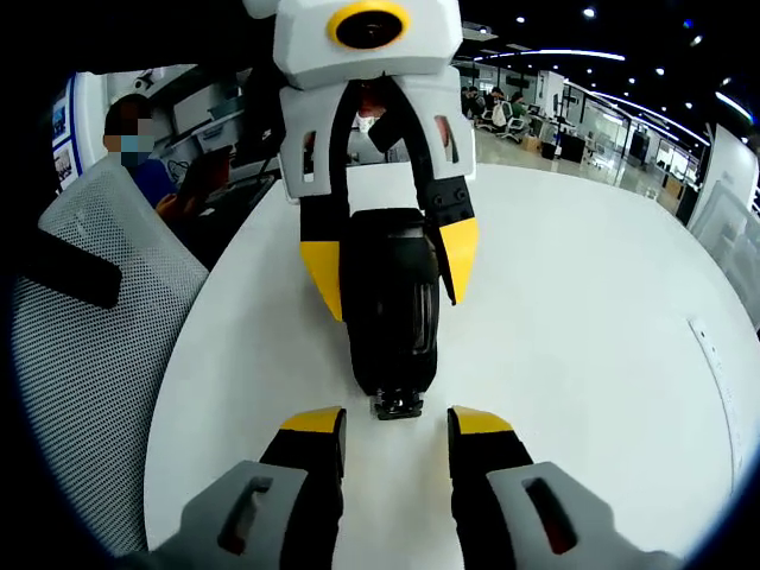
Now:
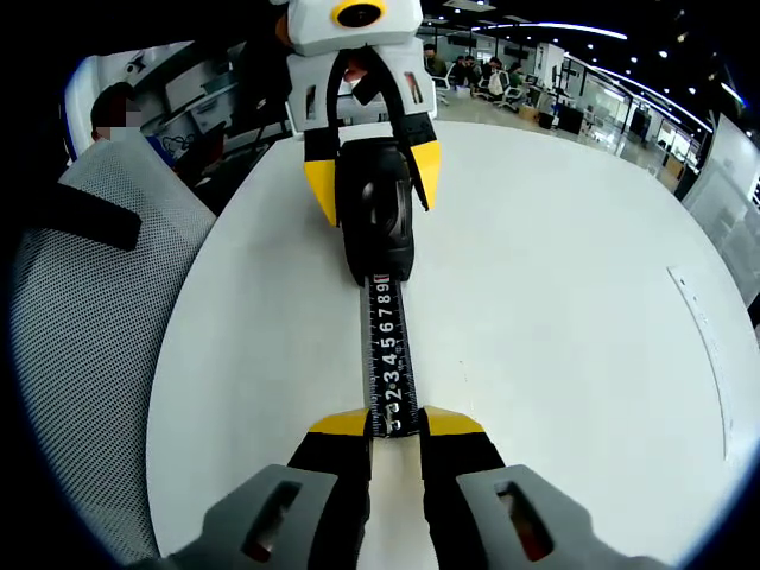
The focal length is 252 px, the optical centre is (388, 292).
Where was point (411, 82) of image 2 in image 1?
[444, 131]
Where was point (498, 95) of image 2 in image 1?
[501, 126]
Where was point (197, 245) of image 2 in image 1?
[188, 303]
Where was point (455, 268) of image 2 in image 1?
[481, 362]
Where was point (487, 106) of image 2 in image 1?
[490, 138]
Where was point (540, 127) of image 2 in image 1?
[543, 158]
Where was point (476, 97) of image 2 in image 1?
[480, 129]
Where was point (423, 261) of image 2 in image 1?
[444, 354]
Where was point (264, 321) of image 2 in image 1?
[261, 419]
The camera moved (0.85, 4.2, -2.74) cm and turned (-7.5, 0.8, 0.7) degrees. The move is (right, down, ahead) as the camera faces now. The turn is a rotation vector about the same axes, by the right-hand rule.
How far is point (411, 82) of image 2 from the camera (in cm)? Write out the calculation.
In image 1: (444, 131)
Lens distortion: too large to triangulate
Depth: about 12.4 cm
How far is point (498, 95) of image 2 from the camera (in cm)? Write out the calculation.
In image 1: (501, 126)
Lens distortion: too large to triangulate
Depth: about 311.5 cm
